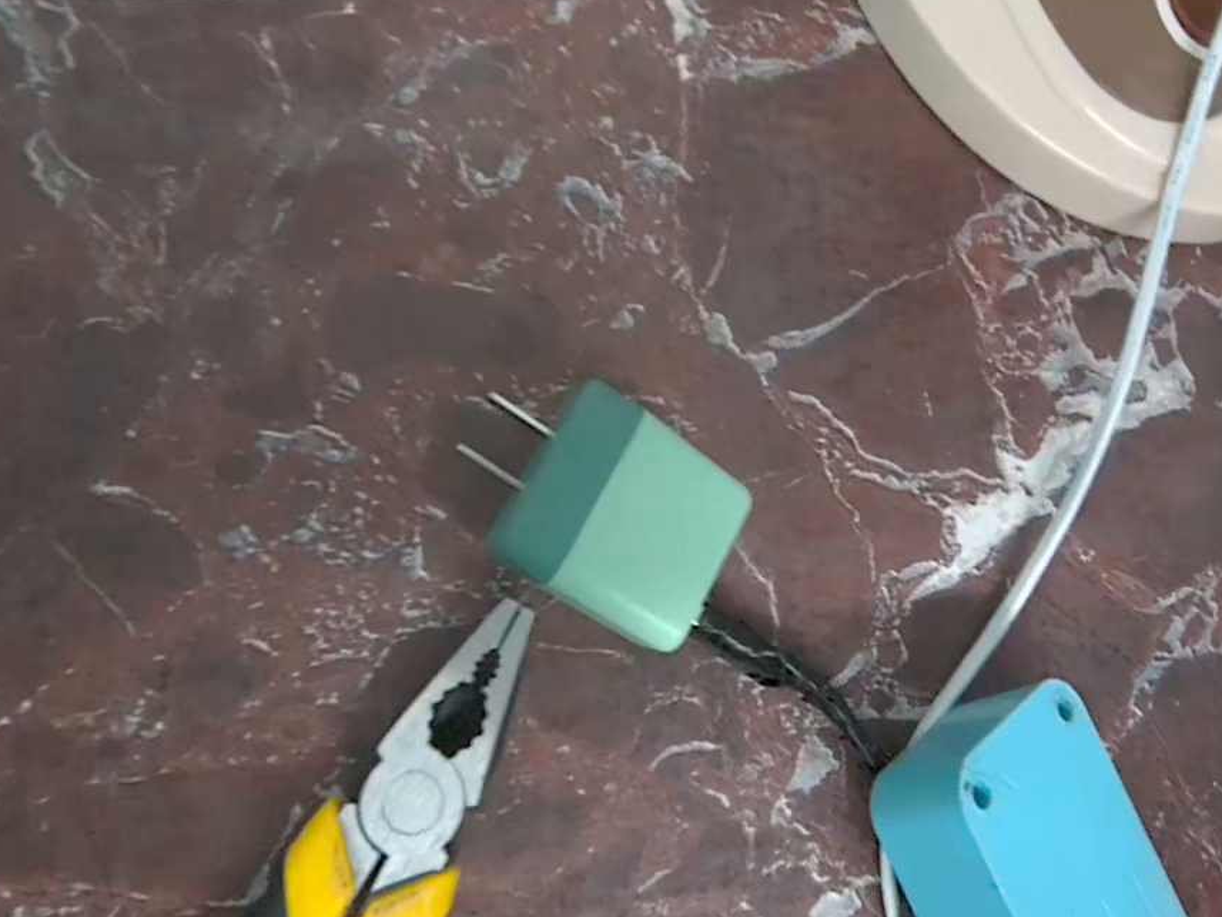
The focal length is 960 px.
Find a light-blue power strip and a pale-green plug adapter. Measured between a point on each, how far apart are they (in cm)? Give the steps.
Light-blue power strip: at (1018, 844), depth: about 20.7 cm
Pale-green plug adapter: at (619, 524), depth: about 20.8 cm
Offset in the image plane: about 10.8 cm
Depth offset = 20.8 - 20.7 = 0.1 cm
Straight-line distance = sqrt(offset in the image plane^2 + depth offset^2) = sqrt(10.8^2 + 0.1^2) = 10.8 cm
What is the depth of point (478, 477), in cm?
22.8
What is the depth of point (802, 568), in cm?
24.6
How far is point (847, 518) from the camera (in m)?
0.251
